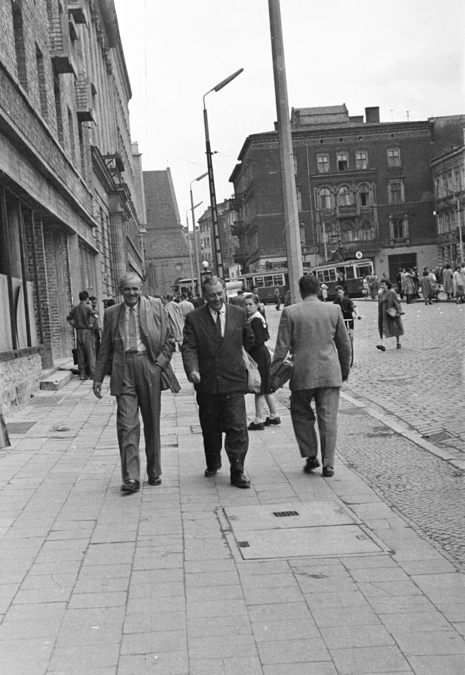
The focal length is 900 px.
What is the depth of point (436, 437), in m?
9.703
